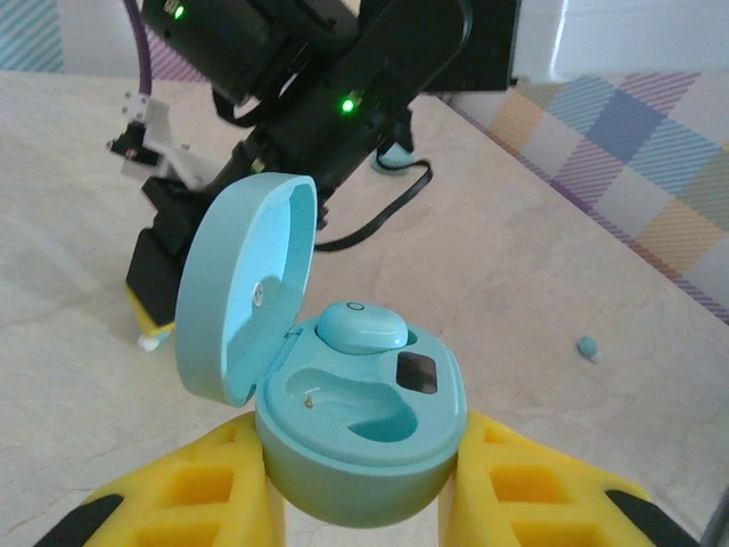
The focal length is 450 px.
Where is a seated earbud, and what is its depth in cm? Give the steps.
Location: (361, 327)
Opposite edges: (317, 328), (407, 328)
Size in the image = 407 − 317 = 90 px
Physical size ≈ 2.0 cm
Depth = focal length × physical size / size in the image = 450 × 2.0 / 90 = 10.0 cm
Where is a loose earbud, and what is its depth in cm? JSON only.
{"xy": [588, 347], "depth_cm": 44.4}
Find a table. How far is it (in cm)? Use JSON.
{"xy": [548, 262], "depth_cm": 56.1}
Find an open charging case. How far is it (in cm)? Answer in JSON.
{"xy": [342, 467], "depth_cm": 6.6}
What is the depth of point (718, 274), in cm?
66.6
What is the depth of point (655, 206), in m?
0.71
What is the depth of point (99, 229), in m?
0.36
